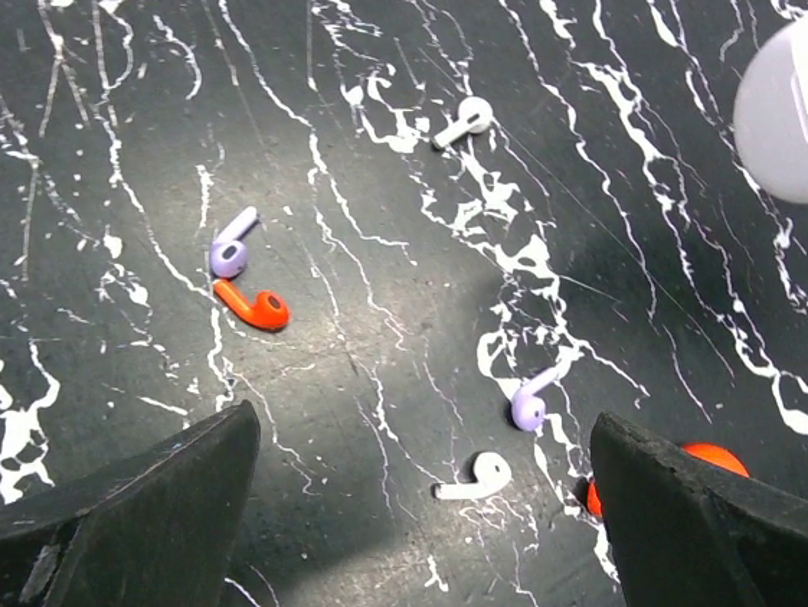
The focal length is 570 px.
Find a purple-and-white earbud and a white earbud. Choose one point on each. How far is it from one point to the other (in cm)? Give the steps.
Purple-and-white earbud: pixel (228, 251), depth ≈ 21.7 cm
White earbud: pixel (490, 467), depth ≈ 23.9 cm
Offset in the image plane ≈ 13.5 cm
Depth offset = 23.9 - 21.7 = 2.2 cm
Distance = sqrt(offset in the image plane^2 + depth offset^2) = sqrt(13.5^2 + 2.2^2) = 13.7 cm
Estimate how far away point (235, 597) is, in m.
0.210
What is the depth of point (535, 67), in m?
0.292
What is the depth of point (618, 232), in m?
0.289
